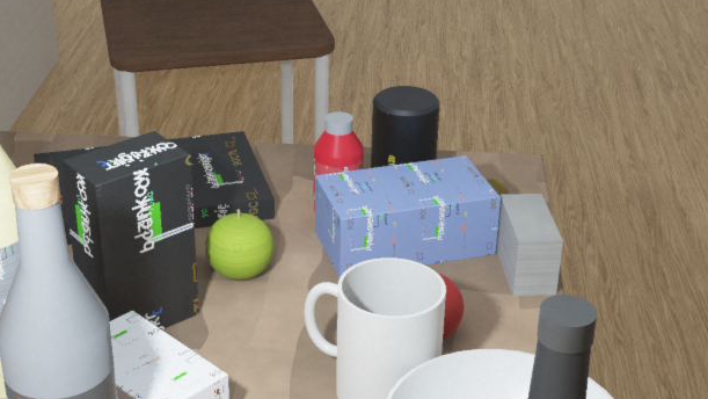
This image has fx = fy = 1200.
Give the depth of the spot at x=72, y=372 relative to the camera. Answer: 792 mm
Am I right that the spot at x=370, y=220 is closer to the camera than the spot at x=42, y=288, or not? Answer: No
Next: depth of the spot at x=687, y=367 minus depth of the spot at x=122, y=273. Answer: 1144 mm
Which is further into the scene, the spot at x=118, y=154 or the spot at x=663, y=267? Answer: The spot at x=663, y=267
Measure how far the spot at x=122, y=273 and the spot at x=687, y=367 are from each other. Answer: 1426 mm
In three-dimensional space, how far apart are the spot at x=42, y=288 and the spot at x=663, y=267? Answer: 1920 mm
